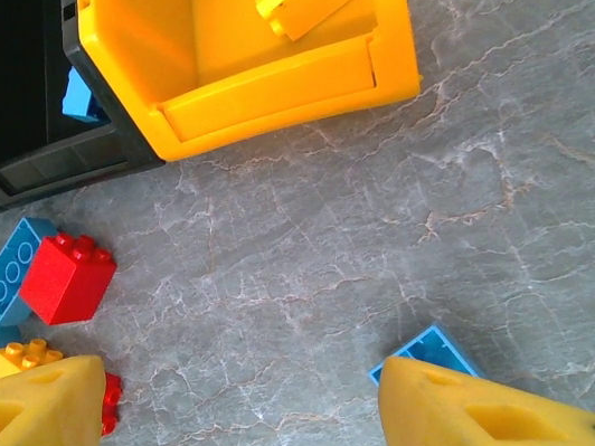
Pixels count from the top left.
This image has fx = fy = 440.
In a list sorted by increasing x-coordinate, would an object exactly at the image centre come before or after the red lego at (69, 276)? After.
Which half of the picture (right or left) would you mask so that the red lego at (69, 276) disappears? Left.
